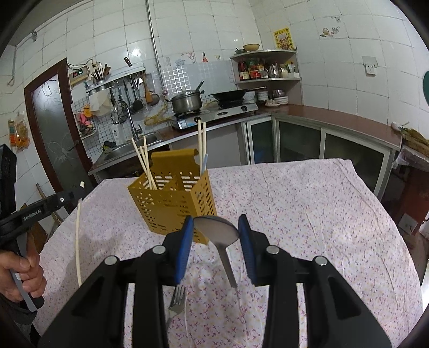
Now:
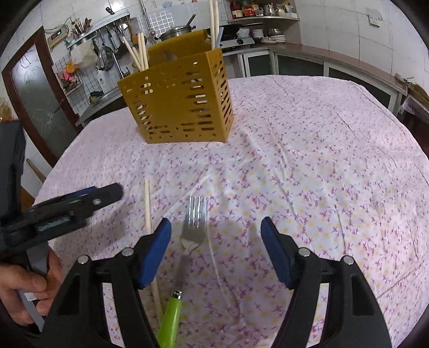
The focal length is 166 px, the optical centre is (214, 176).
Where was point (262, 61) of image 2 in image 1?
[264, 128]
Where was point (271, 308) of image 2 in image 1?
out of view
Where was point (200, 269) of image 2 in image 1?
[178, 326]
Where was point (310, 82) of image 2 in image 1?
[295, 171]
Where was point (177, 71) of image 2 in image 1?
[171, 198]
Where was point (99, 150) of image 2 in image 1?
[111, 222]
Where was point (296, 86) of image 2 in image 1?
[280, 180]
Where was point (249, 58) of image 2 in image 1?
[252, 126]
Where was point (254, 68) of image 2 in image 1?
[256, 136]
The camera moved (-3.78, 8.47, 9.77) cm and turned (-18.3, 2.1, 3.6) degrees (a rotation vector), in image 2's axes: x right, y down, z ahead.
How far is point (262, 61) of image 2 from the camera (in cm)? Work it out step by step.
Match in image 1: (264, 128)
Lens distortion: too large to triangulate
Estimated depth ≈ 108.3 cm
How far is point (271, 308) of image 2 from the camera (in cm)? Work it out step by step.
Match in image 1: out of view, so can't triangulate
Estimated depth ≈ 9.4 cm
